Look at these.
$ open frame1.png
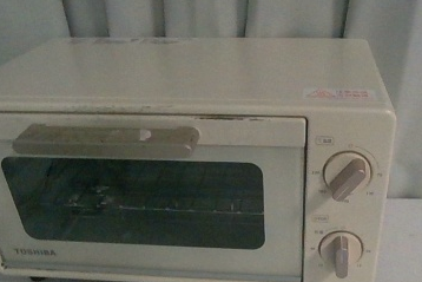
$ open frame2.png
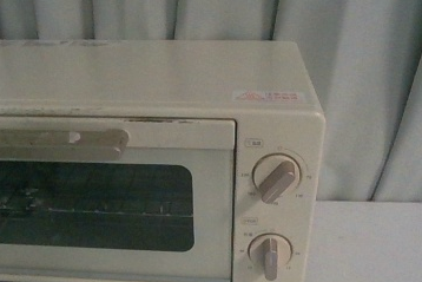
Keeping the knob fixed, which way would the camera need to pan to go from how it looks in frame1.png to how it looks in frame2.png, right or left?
right
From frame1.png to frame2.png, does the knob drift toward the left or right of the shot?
left
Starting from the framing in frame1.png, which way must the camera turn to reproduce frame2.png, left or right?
right
